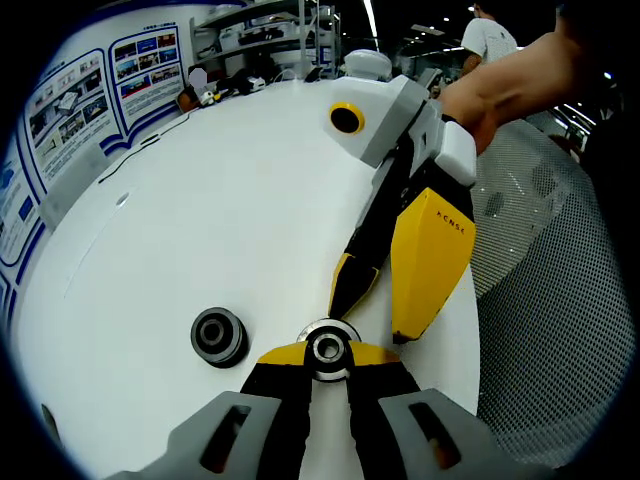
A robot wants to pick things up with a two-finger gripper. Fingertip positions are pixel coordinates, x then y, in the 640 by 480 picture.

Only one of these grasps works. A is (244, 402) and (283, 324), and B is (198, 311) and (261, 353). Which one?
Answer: B

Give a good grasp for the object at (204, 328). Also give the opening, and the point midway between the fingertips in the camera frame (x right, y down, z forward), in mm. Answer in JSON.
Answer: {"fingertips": [[202, 374], [242, 304]], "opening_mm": 66, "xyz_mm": [-77, 70, 133]}

